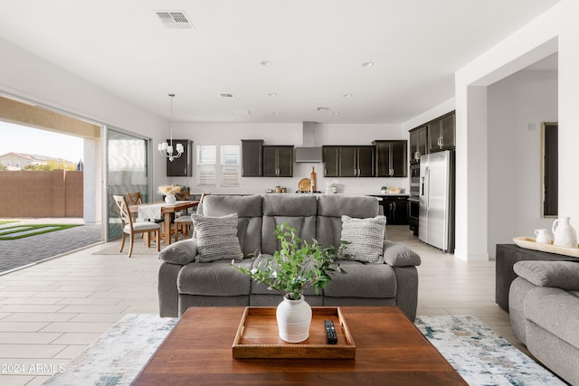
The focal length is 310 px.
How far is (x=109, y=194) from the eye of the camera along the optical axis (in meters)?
5.98

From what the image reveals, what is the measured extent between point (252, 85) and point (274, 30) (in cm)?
200

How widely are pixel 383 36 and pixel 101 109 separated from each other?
4851mm

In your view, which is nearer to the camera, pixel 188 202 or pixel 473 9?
pixel 473 9

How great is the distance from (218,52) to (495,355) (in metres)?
4.24

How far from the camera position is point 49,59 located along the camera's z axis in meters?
4.25

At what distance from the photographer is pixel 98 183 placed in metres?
8.85

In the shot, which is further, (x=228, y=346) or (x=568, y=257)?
(x=568, y=257)

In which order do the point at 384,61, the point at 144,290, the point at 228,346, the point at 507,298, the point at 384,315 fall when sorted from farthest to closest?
the point at 384,61, the point at 144,290, the point at 507,298, the point at 384,315, the point at 228,346

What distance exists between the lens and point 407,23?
10.9 feet

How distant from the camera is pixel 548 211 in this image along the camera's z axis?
4.71 metres

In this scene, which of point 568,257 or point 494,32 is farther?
point 494,32

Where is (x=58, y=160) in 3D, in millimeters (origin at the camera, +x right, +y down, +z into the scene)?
(-7674, -1081, 10312)

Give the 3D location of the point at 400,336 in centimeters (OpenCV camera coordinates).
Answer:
(54, 69, 150)

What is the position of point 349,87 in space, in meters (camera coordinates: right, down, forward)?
(1.07, -1.87, 5.50)

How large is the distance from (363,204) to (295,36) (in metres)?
2.12

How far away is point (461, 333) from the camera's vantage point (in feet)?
7.73

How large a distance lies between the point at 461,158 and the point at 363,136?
13.7ft

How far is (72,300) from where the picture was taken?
9.98 feet

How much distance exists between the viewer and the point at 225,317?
1720 mm

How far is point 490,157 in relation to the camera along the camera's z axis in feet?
15.8

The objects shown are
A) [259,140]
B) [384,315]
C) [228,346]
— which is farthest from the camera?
[259,140]

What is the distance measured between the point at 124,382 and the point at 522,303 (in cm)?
258
